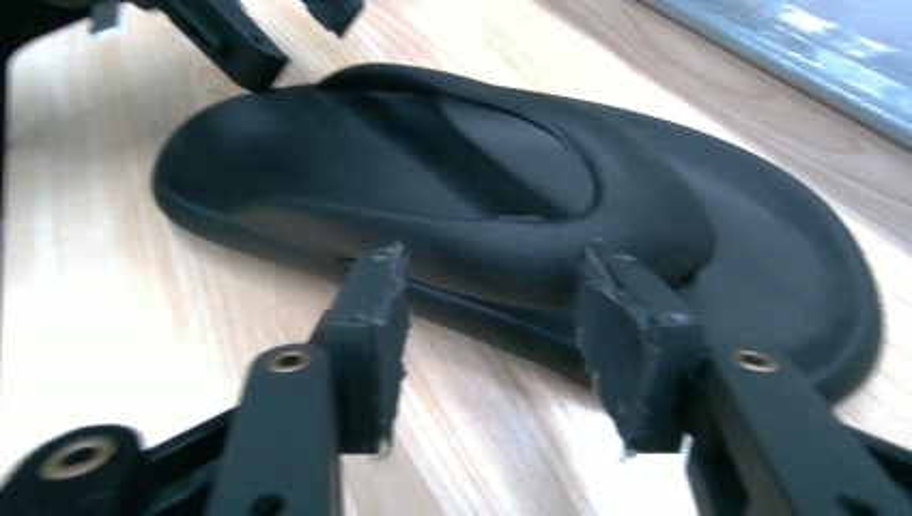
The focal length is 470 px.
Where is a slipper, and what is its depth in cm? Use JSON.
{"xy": [485, 173], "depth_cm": 16.5}
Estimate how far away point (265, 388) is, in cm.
6.5
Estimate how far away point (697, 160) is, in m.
0.18
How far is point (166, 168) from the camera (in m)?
0.20
